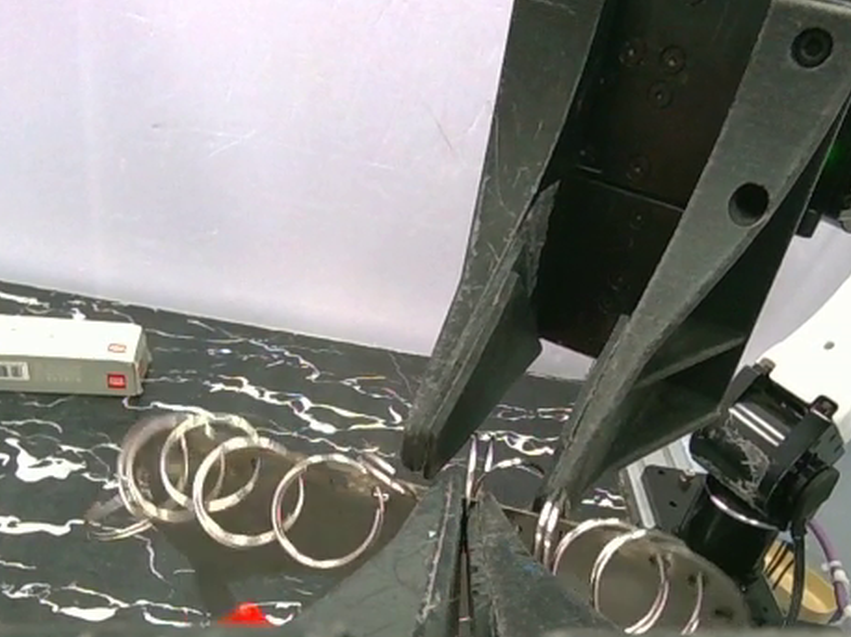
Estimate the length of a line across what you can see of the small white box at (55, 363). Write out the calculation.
Actual size ≈ 5.7 cm
Opposite edges: (54, 393), (58, 320)
Apparent size = sqrt((58 - 54)^2 + (393 - 320)^2) = 73 px
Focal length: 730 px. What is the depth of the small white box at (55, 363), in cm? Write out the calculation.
Depth = focal length * actual size / apparent size = 730 * 5.7 / 73 = 57.0 cm
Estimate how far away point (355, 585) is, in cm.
9.4
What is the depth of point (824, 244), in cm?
71.3
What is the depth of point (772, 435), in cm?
44.7
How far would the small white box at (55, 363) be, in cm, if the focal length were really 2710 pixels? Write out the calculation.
Depth = focal length * actual size / apparent size = 2710 * 5.7 / 73 = 211.6 cm
